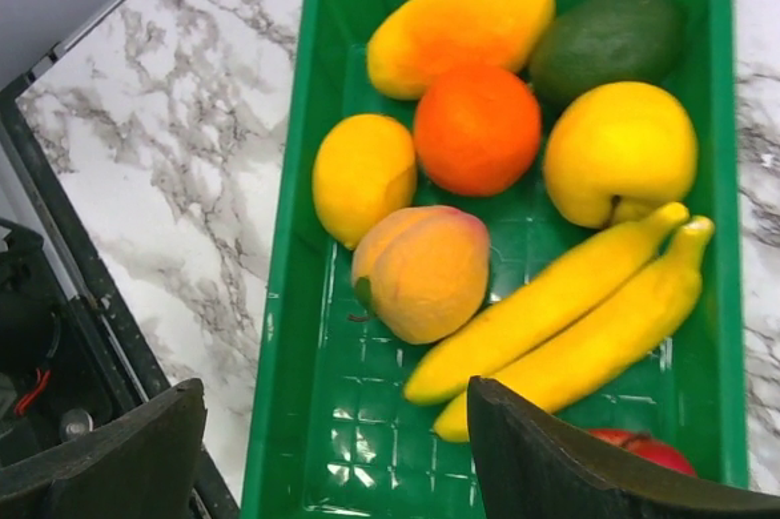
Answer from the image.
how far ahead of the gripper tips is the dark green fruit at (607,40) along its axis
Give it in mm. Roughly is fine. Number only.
219
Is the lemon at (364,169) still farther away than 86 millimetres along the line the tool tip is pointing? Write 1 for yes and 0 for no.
1
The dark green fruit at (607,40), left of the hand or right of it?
right
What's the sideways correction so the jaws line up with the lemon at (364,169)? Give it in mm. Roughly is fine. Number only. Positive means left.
-10
